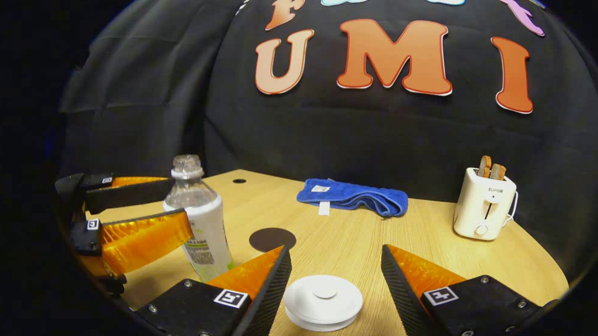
the teacup lid seen at (323, 301) depth:
15 centimetres
nearer item, pixel (308, 106) vs the counter seen at (476, 256):
the counter seen at (476, 256)
depth of pixel (438, 209):
46 centimetres
pixel (487, 165) range from camera:
29 centimetres
pixel (296, 90) depth:
69 centimetres
distance between pixel (311, 148) and the teacup lid seen at (323, 301):
62 centimetres
depth of pixel (227, 136):
96 centimetres
